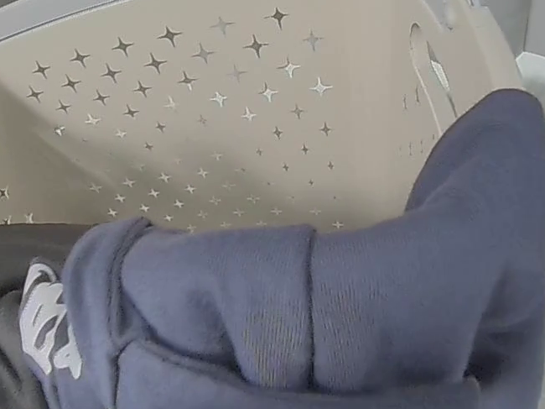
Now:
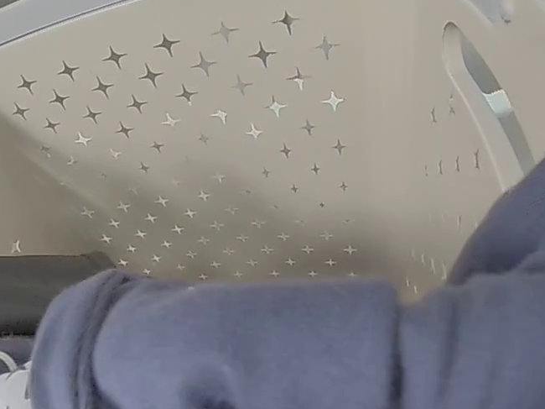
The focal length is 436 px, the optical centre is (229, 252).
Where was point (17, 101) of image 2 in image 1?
[31, 85]
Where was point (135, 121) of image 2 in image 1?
[140, 104]
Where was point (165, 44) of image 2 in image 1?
[168, 36]
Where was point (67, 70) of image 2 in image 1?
[79, 57]
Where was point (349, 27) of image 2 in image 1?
[333, 22]
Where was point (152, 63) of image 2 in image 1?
[156, 52]
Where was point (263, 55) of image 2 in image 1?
[257, 46]
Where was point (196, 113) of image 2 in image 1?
[196, 98]
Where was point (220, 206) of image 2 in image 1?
[217, 182]
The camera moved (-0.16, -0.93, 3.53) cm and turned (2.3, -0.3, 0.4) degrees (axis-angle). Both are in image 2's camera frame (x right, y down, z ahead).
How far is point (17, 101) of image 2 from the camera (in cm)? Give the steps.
Match in image 1: (31, 85)
Lens distortion: too large to triangulate
Estimated depth: about 31.6 cm
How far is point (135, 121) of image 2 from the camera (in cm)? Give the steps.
Match in image 1: (140, 104)
Lens distortion: small
Corrected for the turn = (140, 104) rotated by (-2.3, 0.3, -0.4) degrees = (143, 124)
Shift in x = 143 - 135 = 8 px, too small to triangulate
Estimated depth: about 32.2 cm
